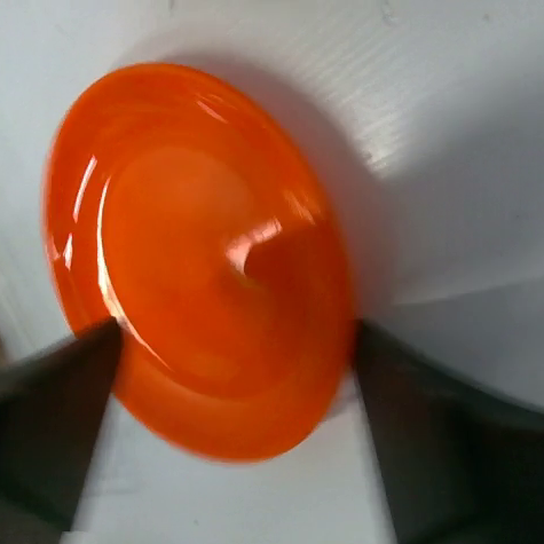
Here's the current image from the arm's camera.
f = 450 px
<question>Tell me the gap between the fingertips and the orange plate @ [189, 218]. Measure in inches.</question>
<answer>Estimated at 1.9 in.</answer>
